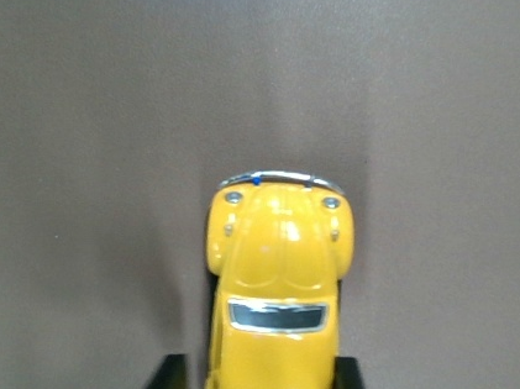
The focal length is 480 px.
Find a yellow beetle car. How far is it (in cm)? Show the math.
Pixel: (282, 227)
Edge pixels: (212, 328), (338, 331)
Apparent span = sqrt((338 - 212)^2 + (331 - 328)^2) = 126 px
True span ≈ 3.9 cm
Distance from the camera = focal length * true span / apparent span = 480 * 3.9 / 126 = 14.9 cm
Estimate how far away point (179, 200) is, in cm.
16.6
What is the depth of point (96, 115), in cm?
16.0
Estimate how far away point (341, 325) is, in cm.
17.6
